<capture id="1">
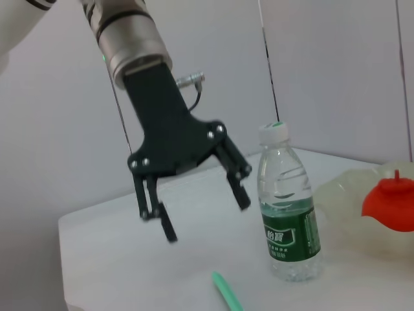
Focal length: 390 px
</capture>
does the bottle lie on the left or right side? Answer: right
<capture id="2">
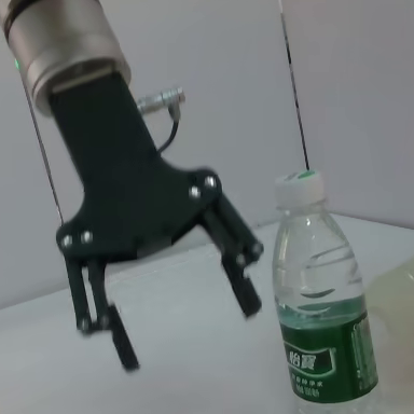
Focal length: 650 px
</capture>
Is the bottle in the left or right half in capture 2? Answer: right
